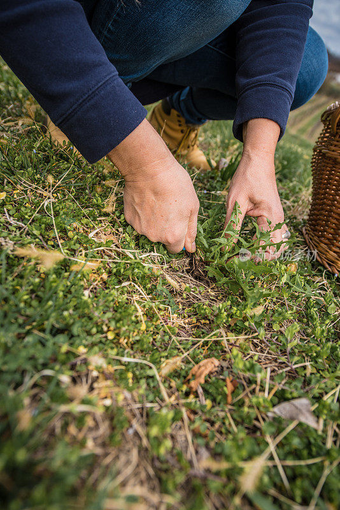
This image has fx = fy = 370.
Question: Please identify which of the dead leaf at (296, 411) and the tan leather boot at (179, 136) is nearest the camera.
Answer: the dead leaf

